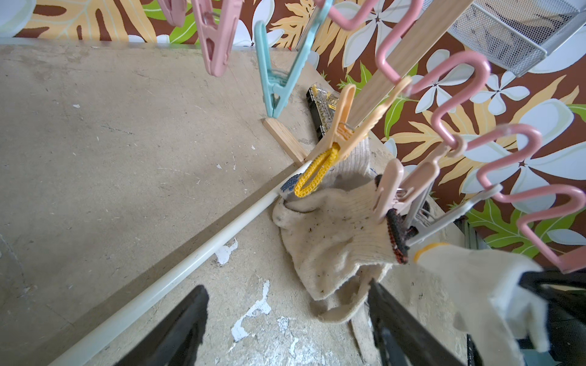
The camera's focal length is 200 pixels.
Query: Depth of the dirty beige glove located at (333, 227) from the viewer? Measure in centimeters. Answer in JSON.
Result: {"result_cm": 21.6}
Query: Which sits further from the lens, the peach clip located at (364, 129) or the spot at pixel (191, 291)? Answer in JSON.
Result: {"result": "peach clip located at (364, 129)"}
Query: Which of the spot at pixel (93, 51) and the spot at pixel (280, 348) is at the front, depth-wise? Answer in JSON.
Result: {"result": "spot at pixel (280, 348)"}
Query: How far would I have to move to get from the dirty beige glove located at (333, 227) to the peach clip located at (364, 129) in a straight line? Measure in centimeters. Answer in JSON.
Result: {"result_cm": 11.0}
